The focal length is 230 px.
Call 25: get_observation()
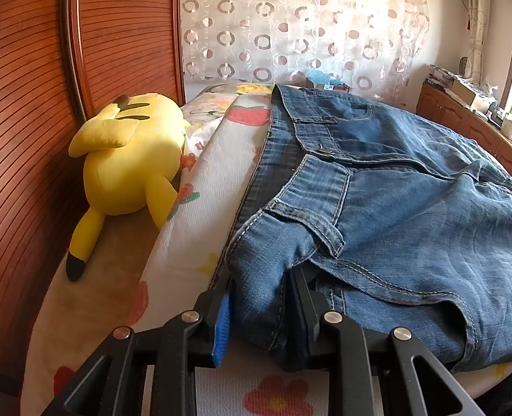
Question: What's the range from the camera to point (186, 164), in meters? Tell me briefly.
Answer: Maybe 0.528 m.

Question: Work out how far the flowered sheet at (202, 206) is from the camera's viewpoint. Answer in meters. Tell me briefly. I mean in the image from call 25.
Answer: 0.177 m, roughly.

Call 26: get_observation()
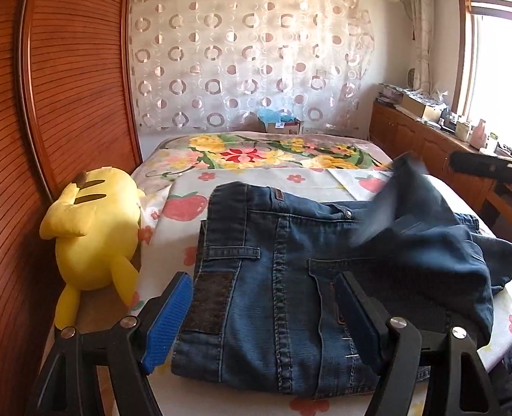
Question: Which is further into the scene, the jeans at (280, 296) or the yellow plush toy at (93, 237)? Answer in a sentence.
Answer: That's the yellow plush toy.

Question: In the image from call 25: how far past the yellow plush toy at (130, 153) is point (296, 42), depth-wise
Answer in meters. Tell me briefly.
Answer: Close to 1.205 m.

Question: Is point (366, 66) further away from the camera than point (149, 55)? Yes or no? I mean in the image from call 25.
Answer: Yes

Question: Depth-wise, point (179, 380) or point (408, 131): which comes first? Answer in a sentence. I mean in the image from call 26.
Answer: Pretty sure it's point (179, 380).

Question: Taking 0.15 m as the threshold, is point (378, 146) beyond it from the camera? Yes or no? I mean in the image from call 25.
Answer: Yes

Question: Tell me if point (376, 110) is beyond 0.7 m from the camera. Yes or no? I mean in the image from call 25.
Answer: No

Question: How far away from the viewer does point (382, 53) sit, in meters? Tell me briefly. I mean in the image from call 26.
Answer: Somewhere near 1.658 m.

